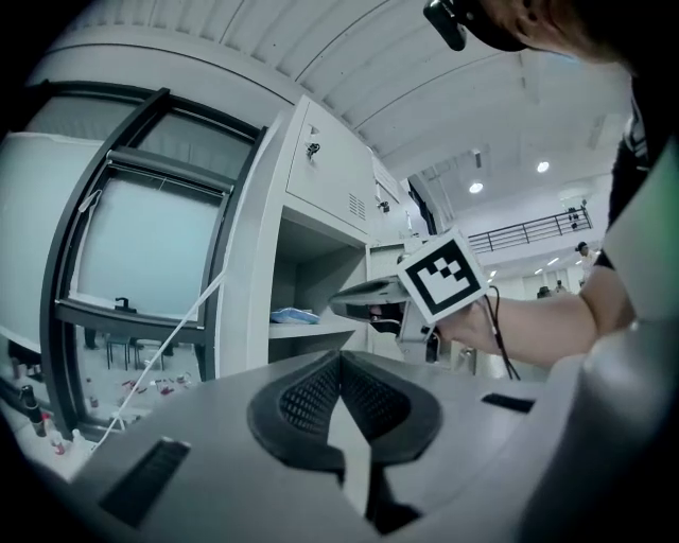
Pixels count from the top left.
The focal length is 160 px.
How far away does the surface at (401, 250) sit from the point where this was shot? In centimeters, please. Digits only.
38.9
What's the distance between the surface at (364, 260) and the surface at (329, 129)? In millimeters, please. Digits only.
435
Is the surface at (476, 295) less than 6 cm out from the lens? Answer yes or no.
No.
